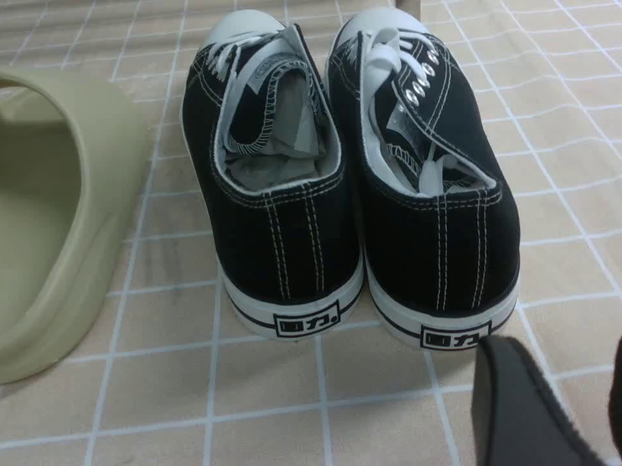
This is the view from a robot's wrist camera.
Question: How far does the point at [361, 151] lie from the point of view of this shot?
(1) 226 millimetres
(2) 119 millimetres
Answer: (1)

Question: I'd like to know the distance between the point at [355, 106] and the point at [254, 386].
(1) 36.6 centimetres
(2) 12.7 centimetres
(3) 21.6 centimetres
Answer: (2)

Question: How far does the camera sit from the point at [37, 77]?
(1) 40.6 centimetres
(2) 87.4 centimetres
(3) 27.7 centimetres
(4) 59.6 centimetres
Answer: (3)

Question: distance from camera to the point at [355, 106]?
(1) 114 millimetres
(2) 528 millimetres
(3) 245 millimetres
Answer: (3)

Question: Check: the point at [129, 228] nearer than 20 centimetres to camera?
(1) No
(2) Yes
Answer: (1)

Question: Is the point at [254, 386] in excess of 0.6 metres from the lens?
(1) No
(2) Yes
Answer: (1)

